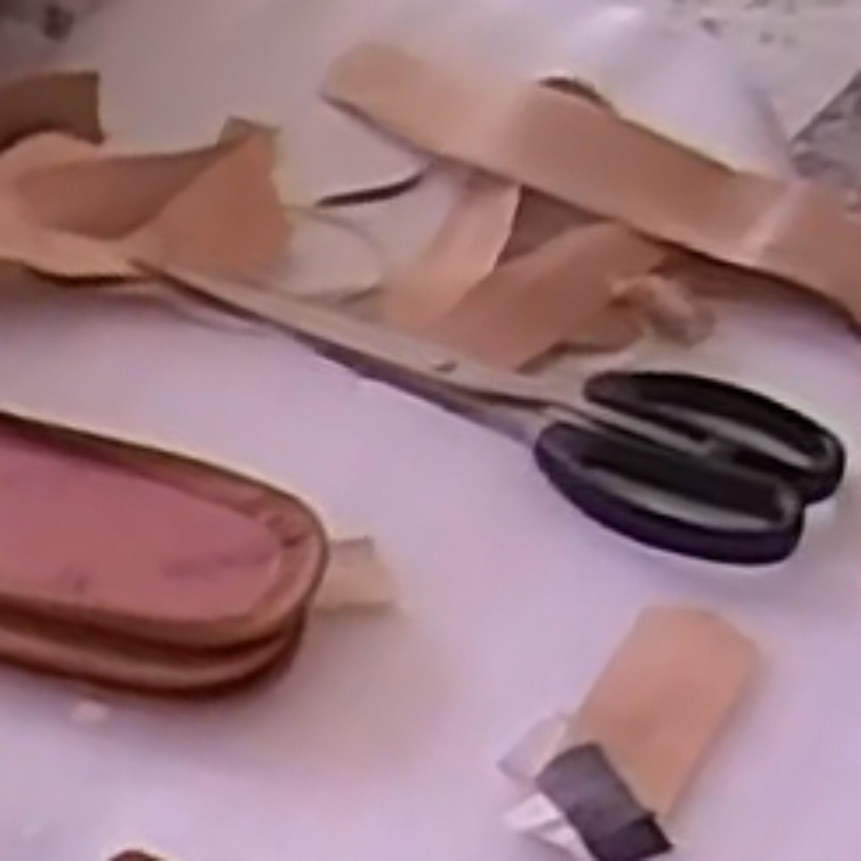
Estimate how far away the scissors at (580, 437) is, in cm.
55.4
